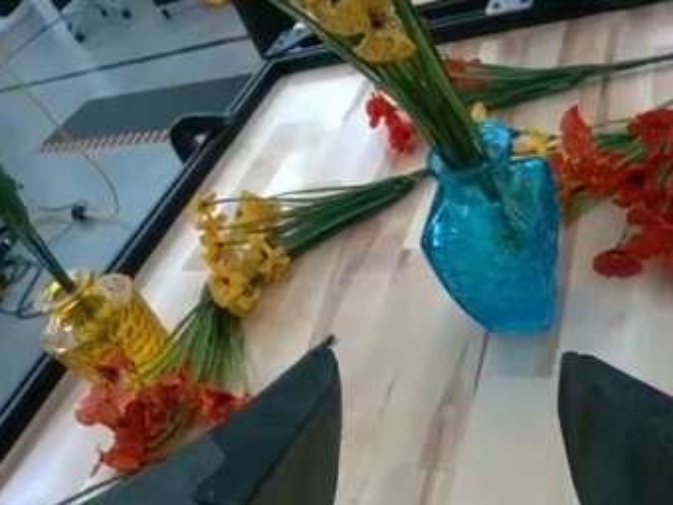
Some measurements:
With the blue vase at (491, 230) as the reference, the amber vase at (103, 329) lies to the left in the picture.
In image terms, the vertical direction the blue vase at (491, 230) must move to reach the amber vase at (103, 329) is down.
